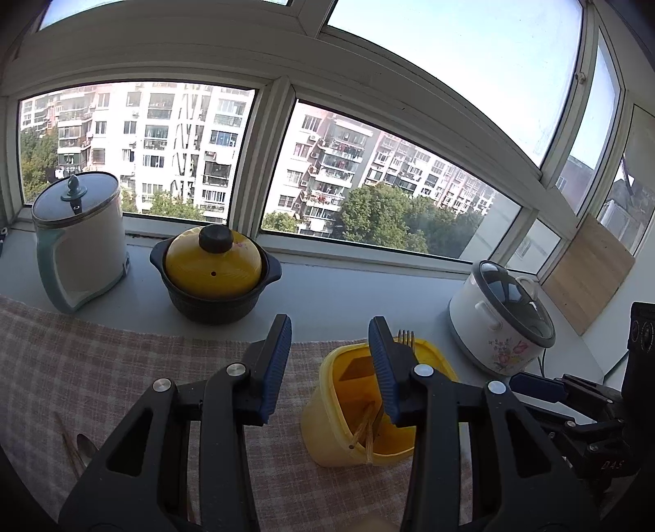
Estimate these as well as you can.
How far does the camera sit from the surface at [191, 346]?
0.296 m
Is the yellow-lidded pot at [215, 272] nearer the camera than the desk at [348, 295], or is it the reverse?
the yellow-lidded pot
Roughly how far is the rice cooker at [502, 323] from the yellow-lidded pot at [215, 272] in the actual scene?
0.478 m
